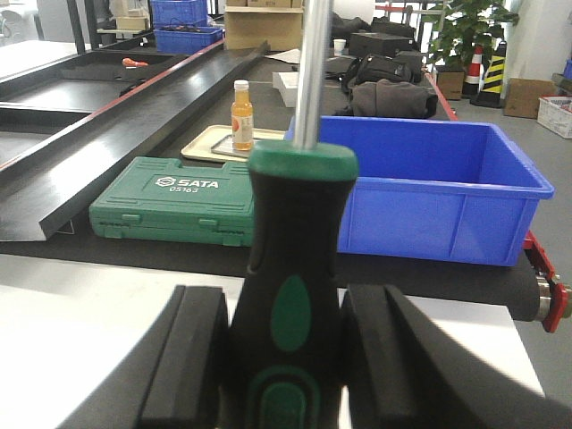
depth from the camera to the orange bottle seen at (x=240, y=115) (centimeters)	124.3
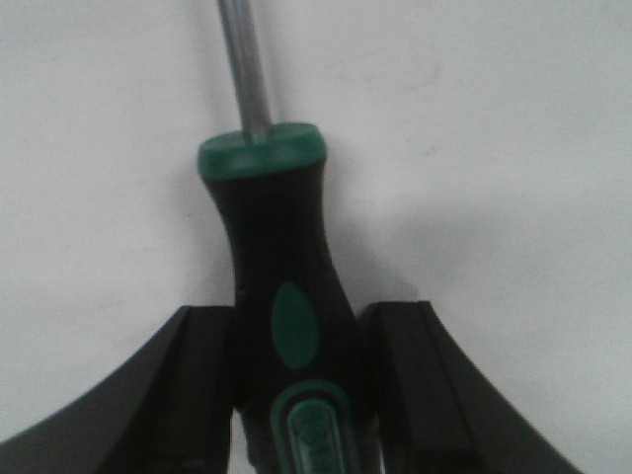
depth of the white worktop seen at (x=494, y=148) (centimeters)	11.3
